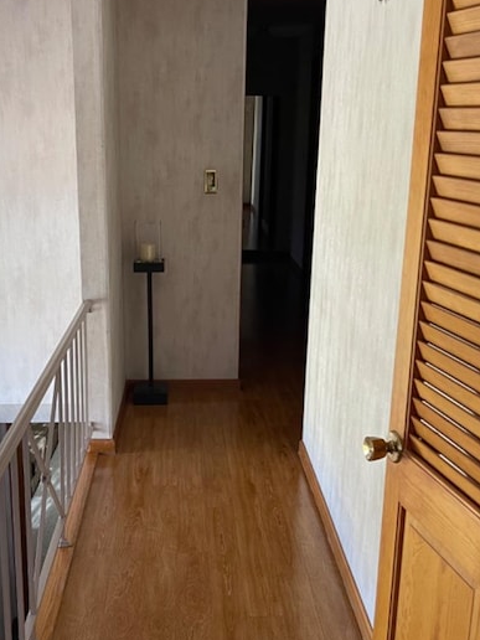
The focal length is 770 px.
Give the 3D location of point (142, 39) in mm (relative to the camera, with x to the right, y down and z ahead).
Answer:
(-549, -1566, 4335)

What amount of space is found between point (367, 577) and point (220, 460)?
1.43m

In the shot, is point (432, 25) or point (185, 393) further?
point (185, 393)

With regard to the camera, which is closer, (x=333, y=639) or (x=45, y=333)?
(x=333, y=639)

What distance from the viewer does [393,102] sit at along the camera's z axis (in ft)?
7.32

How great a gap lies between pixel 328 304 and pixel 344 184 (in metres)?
0.53

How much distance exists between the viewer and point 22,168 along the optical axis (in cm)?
455

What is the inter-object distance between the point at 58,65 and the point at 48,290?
1.32 metres

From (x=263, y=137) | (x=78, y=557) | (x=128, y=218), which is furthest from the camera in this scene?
(x=263, y=137)

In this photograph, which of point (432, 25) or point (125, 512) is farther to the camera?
point (125, 512)

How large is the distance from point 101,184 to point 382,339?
5.77 ft

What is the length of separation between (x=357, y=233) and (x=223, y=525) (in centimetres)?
131

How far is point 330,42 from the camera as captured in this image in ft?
10.6

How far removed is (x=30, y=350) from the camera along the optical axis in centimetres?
477

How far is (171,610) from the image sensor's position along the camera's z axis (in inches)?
99.0

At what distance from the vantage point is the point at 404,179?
6.94ft

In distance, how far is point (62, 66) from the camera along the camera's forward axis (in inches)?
175

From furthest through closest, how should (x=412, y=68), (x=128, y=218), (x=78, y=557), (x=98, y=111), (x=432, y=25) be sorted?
(x=128, y=218) → (x=98, y=111) → (x=78, y=557) → (x=412, y=68) → (x=432, y=25)

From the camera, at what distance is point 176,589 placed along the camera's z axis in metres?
2.64

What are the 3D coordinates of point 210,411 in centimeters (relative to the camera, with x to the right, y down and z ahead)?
(-17, 53, 440)

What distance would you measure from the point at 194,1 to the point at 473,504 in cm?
370

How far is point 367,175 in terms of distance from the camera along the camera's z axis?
252cm

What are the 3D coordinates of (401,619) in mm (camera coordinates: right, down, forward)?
(348, 648, 1637)
